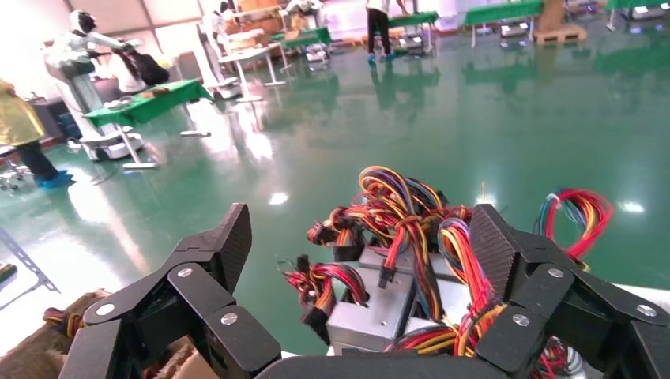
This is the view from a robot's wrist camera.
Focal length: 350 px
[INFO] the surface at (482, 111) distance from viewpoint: 3.40 meters
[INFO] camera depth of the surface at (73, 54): 3.27 meters
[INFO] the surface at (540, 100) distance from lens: 3.32 meters
